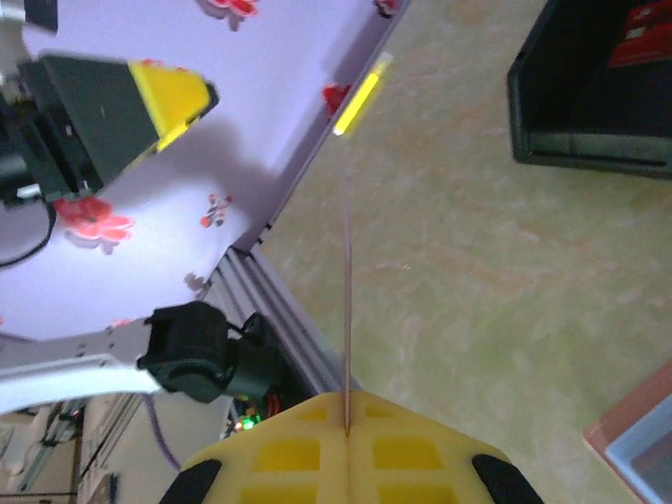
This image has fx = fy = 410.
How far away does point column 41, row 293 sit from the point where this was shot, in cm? Roughly 63.7 cm.
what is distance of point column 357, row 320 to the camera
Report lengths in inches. Roughly 16.6 in.
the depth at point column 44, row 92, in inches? Roughly 7.0 in.
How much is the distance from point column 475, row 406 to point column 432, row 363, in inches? Roughly 2.0 in.
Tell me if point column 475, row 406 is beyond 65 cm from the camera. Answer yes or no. No.
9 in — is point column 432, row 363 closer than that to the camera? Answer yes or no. No.
